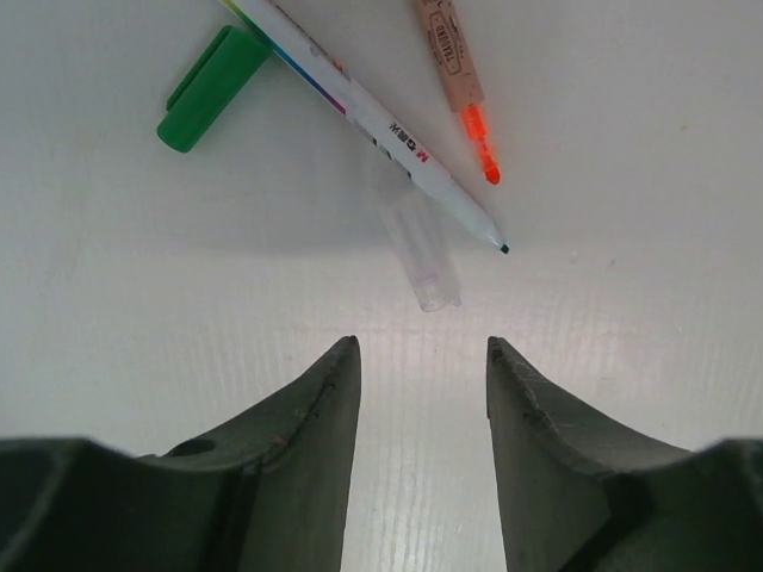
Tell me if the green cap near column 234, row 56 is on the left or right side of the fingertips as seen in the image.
left

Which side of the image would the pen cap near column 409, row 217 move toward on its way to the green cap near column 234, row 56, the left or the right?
left

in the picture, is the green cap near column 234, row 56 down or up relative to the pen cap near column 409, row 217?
up

